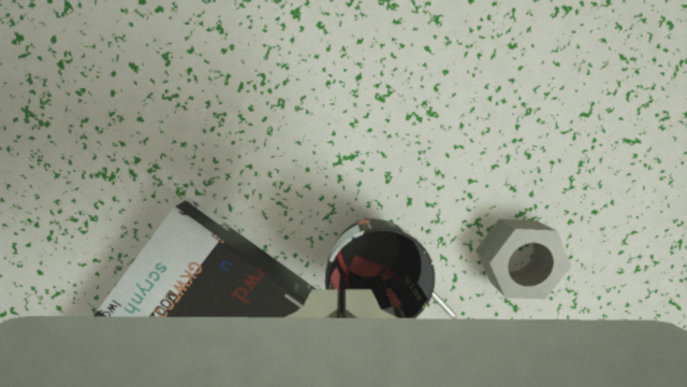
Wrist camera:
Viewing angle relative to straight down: 12°
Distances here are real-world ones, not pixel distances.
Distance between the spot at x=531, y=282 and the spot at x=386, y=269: 79 mm
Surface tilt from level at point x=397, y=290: 79°
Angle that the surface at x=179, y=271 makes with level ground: 0°
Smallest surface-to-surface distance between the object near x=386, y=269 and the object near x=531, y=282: 39 mm
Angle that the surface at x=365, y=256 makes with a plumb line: 90°
